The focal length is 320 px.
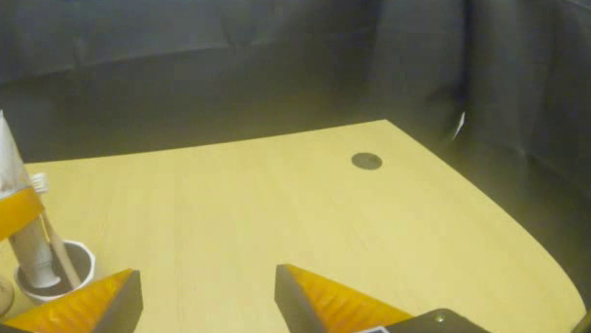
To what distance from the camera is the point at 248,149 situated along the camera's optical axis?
0.578 metres

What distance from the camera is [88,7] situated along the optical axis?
45.0 centimetres

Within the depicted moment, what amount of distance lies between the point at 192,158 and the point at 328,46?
1.251ft

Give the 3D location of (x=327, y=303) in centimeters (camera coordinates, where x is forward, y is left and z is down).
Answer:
(11.8, -1.6, 6.3)

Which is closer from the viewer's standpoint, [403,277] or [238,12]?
[403,277]

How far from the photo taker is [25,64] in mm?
459

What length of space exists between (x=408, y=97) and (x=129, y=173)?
2.065 ft

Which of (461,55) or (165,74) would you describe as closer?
(165,74)

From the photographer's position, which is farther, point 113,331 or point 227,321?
point 227,321

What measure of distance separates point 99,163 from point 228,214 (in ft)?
0.972

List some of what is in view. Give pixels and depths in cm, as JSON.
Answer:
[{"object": "table", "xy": [263, 226], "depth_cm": 40.4}]

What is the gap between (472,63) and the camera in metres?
0.646

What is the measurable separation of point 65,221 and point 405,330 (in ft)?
1.484

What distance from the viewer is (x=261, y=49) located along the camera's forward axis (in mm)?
591

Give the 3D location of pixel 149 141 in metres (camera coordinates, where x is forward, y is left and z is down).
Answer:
(0.633, 0.319, -0.058)

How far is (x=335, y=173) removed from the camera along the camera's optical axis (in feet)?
1.695

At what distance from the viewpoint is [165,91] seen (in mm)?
585

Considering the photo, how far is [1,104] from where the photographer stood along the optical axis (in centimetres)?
47.9
